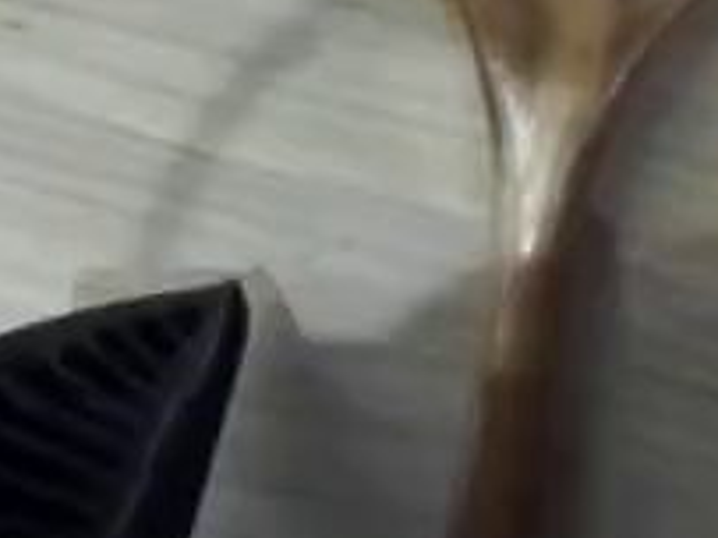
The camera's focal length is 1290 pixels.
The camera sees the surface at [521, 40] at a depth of 19cm.
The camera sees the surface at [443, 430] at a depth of 22cm.
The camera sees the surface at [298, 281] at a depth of 22cm.
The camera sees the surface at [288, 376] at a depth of 22cm.
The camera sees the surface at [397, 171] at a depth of 21cm.
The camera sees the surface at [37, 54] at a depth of 23cm.
